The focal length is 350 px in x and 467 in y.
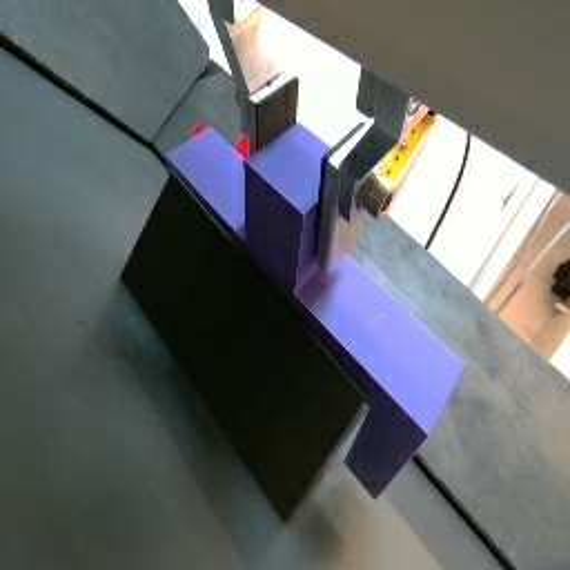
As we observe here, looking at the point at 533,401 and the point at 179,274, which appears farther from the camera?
the point at 533,401

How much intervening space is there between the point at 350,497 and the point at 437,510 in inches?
5.20

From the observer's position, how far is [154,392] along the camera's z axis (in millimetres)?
133

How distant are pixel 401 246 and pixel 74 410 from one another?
1.397 ft

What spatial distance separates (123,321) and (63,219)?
6.2 cm

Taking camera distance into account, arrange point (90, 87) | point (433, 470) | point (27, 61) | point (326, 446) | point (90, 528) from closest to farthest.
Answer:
point (90, 528) < point (326, 446) < point (433, 470) < point (27, 61) < point (90, 87)

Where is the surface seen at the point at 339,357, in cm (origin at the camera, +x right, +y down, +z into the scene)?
(2.4, 2.1, 13.8)

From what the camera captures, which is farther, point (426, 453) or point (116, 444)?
point (426, 453)

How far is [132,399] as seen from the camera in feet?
0.400

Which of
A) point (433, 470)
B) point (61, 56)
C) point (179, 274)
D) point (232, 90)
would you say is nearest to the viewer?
point (179, 274)

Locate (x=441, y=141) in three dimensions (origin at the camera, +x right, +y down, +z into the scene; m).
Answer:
(0.253, -0.169, 0.535)

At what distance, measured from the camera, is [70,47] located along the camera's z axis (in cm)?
37.2

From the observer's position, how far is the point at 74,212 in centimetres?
19.2

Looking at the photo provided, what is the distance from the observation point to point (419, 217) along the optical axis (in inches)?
21.32

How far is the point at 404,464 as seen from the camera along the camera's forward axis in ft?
0.449

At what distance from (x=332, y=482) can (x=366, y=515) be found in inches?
0.87

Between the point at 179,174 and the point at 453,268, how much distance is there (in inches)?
17.68

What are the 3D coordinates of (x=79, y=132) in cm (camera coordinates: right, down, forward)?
(-17.7, -10.3, 30.7)

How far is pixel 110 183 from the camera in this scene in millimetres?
267

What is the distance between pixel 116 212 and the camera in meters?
0.235

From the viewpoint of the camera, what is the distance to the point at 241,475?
135 millimetres

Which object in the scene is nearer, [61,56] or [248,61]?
[248,61]

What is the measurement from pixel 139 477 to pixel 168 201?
0.100 meters
